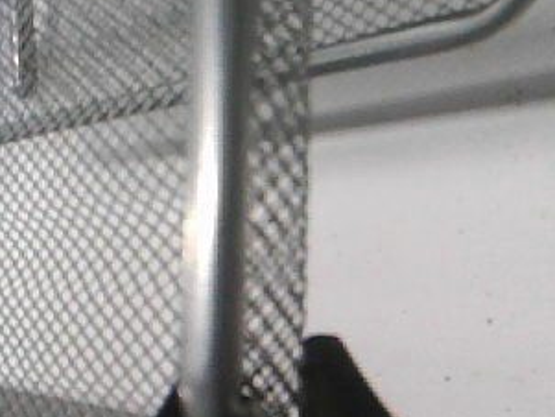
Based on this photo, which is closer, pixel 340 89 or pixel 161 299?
pixel 161 299

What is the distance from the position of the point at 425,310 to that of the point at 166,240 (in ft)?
0.266

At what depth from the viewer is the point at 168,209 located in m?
0.155

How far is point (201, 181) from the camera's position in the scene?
0.080 metres

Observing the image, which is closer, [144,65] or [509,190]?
[144,65]

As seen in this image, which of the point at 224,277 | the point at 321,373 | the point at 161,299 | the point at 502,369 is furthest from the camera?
the point at 502,369

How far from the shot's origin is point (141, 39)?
178 mm

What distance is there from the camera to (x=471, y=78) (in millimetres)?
210

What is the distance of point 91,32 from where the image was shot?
0.195 m

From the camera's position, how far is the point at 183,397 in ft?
0.304

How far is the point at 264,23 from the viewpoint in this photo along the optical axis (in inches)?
3.14

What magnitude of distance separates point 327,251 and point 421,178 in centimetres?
3.4

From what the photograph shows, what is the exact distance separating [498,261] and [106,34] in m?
0.098

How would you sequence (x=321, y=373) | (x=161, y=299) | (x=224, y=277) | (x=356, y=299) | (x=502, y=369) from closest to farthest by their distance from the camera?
1. (x=224, y=277)
2. (x=321, y=373)
3. (x=161, y=299)
4. (x=502, y=369)
5. (x=356, y=299)

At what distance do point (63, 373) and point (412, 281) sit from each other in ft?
0.276

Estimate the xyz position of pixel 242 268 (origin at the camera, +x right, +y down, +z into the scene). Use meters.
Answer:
(-0.003, 0.005, 0.081)

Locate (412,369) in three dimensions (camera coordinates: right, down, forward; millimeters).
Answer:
(32, 38, 217)

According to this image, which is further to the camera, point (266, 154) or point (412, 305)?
point (412, 305)

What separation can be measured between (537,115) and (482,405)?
0.212 ft

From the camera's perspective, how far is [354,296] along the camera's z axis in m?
0.230

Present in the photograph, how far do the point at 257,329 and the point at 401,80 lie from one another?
144 millimetres

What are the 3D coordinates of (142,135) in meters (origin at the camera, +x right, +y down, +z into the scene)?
(-0.024, -0.013, 0.164)

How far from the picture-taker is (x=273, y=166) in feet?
0.277
